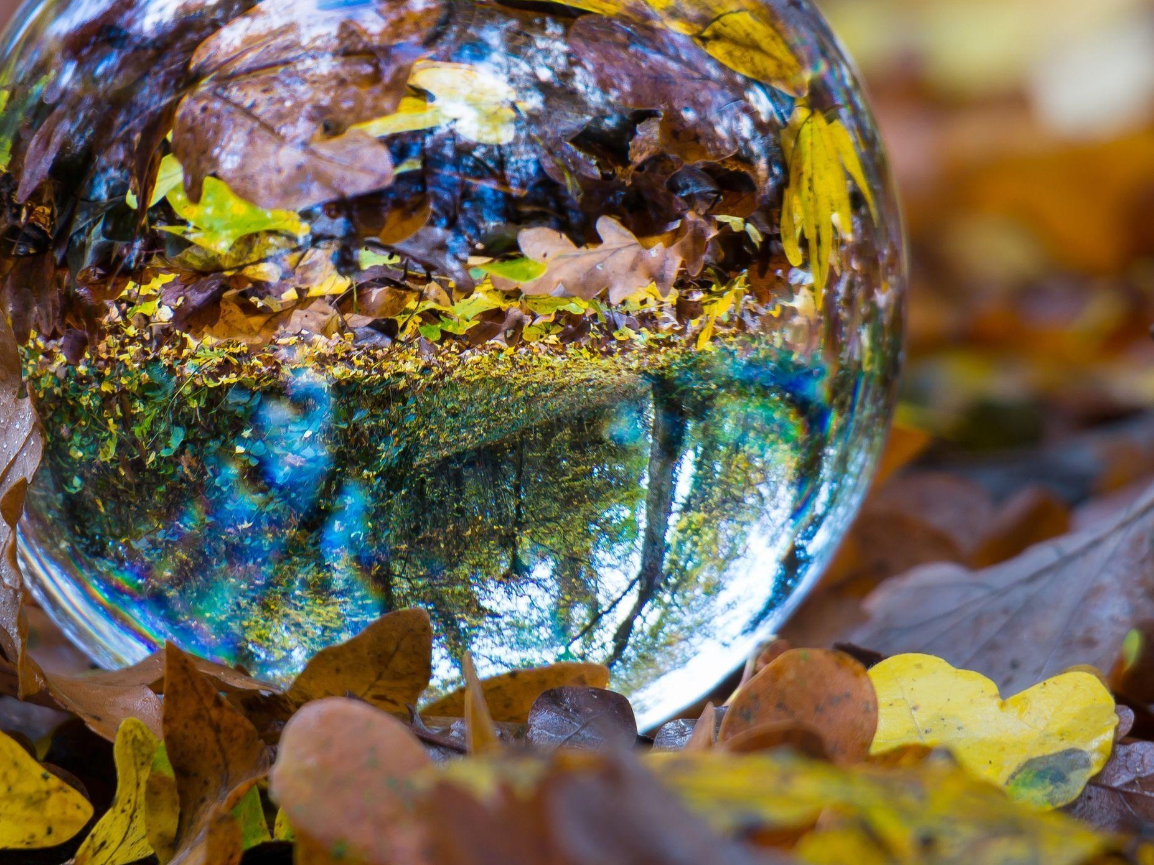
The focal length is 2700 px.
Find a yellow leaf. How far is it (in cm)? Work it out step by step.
Pixel: (886, 824)
Edges: (456, 766), (1087, 862)
Apparent size = sqrt((1087 - 456)**2 + (862 - 766)**2) = 638 px
Physical size ~ 4.2 cm
Depth = focal length * physical size / apparent size = 2700 * 4.2 / 638 = 17.8 cm
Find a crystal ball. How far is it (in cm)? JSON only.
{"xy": [434, 257], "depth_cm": 22.2}
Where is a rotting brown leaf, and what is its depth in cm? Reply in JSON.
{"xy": [1123, 565], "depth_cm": 23.7}
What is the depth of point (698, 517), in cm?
23.1
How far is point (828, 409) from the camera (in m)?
0.24
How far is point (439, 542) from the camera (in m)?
0.23
